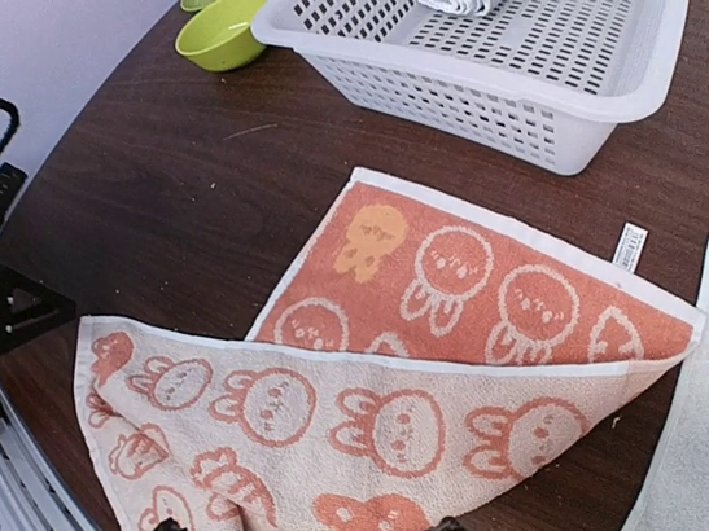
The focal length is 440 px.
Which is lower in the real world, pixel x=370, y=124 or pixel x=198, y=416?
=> pixel x=370, y=124
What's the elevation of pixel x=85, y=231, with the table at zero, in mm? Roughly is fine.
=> approximately 0 millimetres
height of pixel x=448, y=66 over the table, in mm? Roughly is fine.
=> approximately 104 millimetres
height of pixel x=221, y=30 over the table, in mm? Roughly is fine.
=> approximately 22 millimetres
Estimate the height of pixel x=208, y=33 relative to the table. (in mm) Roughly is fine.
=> approximately 29 millimetres
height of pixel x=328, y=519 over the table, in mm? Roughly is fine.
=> approximately 20 millimetres
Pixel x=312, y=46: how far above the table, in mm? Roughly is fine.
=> approximately 104 millimetres
